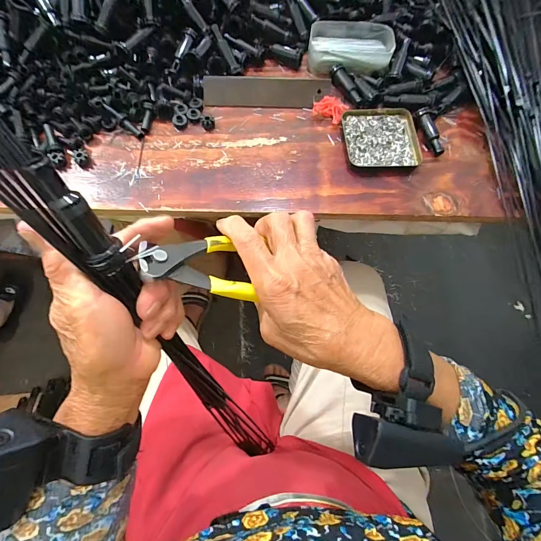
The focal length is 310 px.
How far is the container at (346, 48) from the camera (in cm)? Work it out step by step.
Edges: (307, 47), (395, 47)
Actual span ≈ 13.0 cm
Span in the image = 395 - 307 = 88 px
Distance from the camera = focal length · actual span / span in the image = 310 · 13.0 / 88 = 45.8 cm
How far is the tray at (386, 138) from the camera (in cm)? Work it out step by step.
Edges: (343, 139), (418, 139)
Actual span ≈ 10.1 cm
Span in the image = 418 - 343 = 75 px
Distance from the camera = focal length · actual span / span in the image = 310 · 10.1 / 75 = 41.7 cm
